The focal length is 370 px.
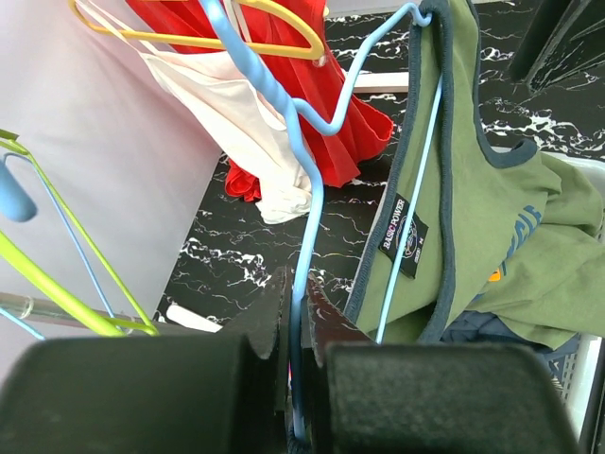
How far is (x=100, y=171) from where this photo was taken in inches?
24.52

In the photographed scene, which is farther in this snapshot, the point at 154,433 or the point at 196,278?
the point at 196,278

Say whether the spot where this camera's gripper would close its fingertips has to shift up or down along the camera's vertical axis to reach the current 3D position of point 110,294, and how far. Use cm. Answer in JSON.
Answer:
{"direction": "down", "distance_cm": 10.1}

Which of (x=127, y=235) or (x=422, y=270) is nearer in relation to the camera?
(x=422, y=270)

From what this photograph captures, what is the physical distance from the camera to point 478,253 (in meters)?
0.274

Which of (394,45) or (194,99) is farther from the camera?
(394,45)

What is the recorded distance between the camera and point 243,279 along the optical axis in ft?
2.329

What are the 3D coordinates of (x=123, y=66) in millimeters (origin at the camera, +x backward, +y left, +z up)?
(-618, 306, 277)

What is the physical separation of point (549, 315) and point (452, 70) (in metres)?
0.267

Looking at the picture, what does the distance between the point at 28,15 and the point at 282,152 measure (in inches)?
15.32

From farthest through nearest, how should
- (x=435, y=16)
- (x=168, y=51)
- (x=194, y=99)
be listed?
1. (x=194, y=99)
2. (x=168, y=51)
3. (x=435, y=16)

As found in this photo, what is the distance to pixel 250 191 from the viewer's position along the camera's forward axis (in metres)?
0.751

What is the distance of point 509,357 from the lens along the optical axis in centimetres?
3.3

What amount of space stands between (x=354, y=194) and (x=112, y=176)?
1.404ft

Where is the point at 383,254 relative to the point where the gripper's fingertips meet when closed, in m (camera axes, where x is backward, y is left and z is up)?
(-0.050, -0.045, 0.006)

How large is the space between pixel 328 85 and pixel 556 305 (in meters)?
0.335

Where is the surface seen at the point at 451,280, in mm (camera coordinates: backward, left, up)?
(-235, -94, -32)

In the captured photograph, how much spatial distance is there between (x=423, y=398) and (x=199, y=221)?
81.1 cm

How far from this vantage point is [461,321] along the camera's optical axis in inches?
15.47

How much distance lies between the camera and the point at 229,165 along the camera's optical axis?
82.6cm

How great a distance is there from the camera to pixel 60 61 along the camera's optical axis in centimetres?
53.8

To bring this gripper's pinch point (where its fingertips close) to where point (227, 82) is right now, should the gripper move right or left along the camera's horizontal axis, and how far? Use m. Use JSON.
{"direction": "left", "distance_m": 0.098}

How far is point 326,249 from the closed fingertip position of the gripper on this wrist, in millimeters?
504

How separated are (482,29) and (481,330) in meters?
0.553

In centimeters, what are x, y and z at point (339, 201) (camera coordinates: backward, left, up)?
(-67.0, -6.5, 5.2)

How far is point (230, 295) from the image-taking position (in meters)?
0.711

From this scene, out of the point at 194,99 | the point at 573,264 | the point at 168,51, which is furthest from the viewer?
the point at 194,99
